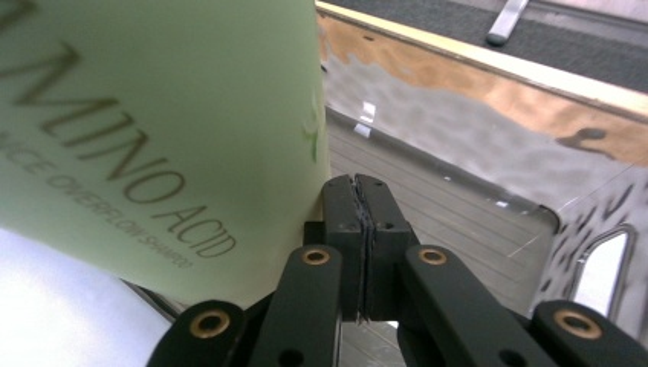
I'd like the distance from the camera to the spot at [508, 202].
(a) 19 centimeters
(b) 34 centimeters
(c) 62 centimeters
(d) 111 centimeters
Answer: a
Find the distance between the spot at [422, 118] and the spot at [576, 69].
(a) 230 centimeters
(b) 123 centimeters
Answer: b
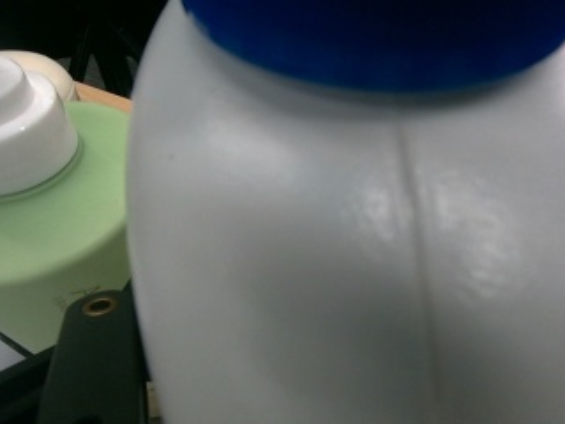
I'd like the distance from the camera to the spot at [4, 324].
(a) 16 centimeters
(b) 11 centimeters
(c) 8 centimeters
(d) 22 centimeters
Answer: b
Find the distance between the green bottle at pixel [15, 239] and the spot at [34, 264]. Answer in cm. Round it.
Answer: 1 centimeter
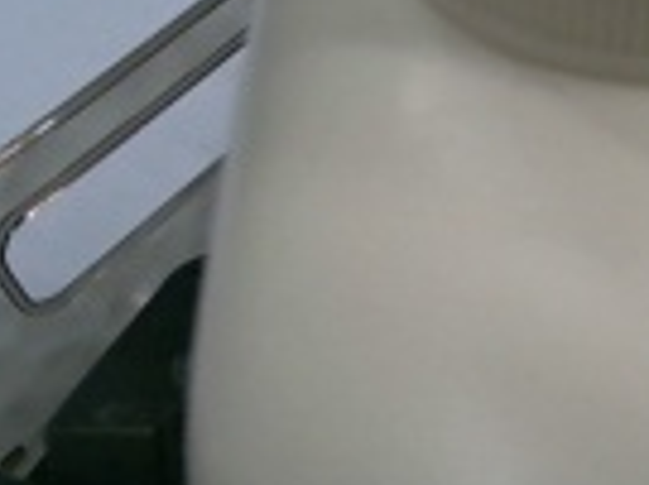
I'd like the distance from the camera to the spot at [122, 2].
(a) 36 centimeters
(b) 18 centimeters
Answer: a
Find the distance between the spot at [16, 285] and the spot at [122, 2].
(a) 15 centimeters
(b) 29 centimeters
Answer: a
